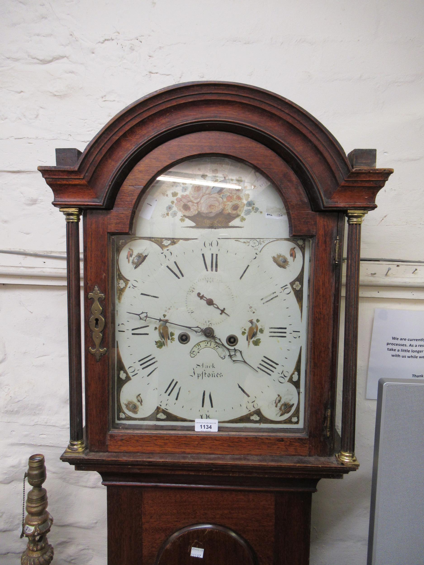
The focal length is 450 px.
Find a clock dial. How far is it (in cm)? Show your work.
Location: (210, 304)
Edge pixels: (210, 417), (212, 157)
Span in pixels = √((212 − 210)² + (417 − 157)²) = 260 px
Real span ≈ 43.2 cm
Distance from the camera = focal length × real span / span in pixels = 450 × 43.2 / 260 = 74.8 cm
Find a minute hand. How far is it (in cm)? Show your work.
Location: (188, 327)
Edge pixels: (127, 312), (203, 330)
Span in pixels = √((203 − 127)² + (330 − 312)²) = 78 px
Real span ≈ 13.0 cm
Distance from the camera = focal length × real span / span in pixels = 450 × 13.0 / 78 = 75.0 cm
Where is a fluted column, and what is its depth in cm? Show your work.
Location: (74, 330)
Edge pixels: (71, 208), (76, 450)
Span in pixels = √((76 − 71)² + (450 − 208)²) = 242 px
Real span ≈ 39.3 cm
Distance from the camera = focal length × real span / span in pixels = 450 × 39.3 / 242 = 73.1 cm
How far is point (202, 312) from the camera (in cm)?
75.4
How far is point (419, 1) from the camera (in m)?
0.933
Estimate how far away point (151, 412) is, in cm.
76.2
